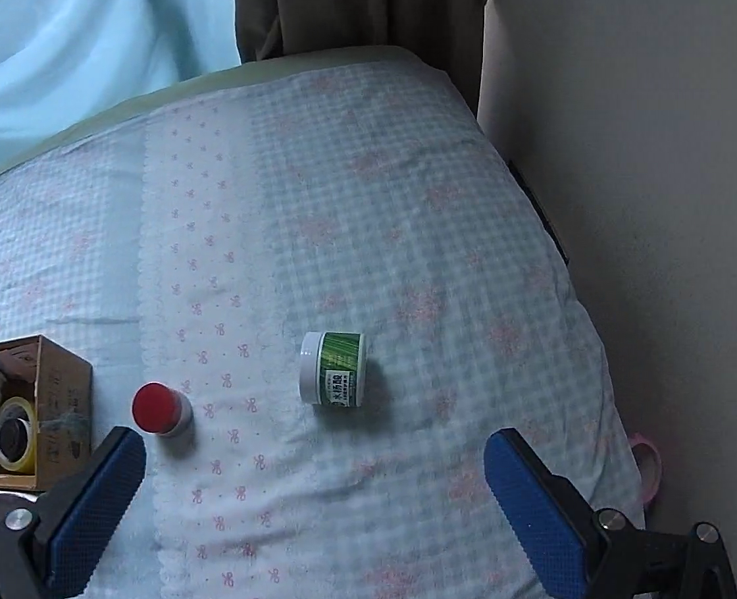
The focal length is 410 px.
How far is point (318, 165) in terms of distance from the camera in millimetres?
520

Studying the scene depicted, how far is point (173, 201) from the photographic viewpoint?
503mm

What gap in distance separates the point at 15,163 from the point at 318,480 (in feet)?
2.83

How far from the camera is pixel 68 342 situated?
0.41 meters

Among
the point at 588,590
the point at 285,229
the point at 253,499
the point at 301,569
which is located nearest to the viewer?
the point at 588,590

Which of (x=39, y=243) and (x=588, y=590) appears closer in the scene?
(x=588, y=590)

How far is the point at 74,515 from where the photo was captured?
0.195 feet

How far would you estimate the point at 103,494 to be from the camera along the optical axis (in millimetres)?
73

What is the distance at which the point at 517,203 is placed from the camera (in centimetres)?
50.7

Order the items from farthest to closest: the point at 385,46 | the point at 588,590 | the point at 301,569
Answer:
the point at 385,46 → the point at 301,569 → the point at 588,590

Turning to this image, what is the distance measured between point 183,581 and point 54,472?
17.1cm

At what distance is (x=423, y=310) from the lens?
1.394ft

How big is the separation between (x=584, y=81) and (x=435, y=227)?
34.5 cm

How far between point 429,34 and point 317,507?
2.765 ft

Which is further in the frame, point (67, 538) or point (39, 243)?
point (39, 243)

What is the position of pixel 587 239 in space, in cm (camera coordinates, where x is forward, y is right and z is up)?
(58.6, 36.0, 10.0)

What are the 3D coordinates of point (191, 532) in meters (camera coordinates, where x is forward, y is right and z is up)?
(0.322, -0.168, -0.231)

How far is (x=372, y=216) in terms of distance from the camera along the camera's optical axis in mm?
480

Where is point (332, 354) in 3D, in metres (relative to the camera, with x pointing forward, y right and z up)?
(0.345, -0.031, -0.047)

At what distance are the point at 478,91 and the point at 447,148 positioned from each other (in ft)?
1.17

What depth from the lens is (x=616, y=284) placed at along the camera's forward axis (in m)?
0.53

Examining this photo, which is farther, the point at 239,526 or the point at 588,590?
the point at 239,526

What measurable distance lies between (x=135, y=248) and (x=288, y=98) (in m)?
0.34
